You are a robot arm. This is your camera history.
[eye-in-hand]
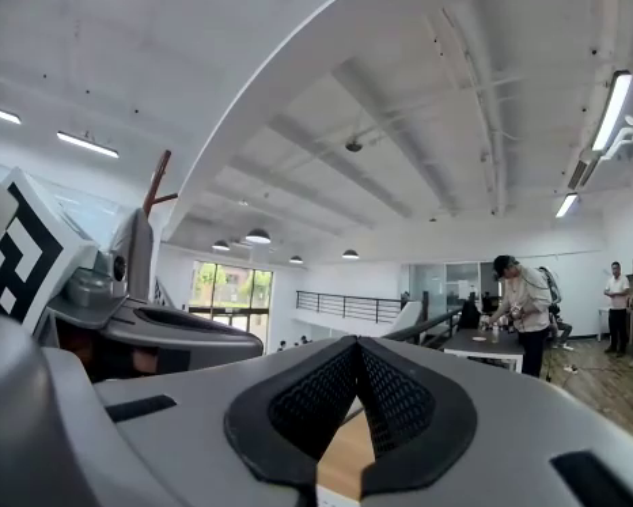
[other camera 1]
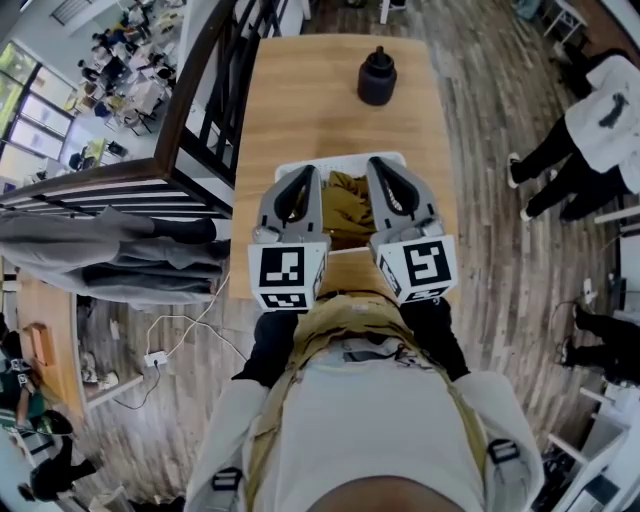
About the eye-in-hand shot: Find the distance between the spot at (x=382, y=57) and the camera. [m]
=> 1.49 meters
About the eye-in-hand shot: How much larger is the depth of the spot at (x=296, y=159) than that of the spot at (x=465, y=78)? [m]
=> 2.31 meters
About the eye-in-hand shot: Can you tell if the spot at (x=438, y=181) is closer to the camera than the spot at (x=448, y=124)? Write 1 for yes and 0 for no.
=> 0
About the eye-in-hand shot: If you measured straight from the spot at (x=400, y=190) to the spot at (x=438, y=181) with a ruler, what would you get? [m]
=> 0.93 meters
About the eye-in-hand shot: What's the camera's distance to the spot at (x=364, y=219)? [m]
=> 6.40 meters
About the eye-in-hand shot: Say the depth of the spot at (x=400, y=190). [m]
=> 4.31 meters
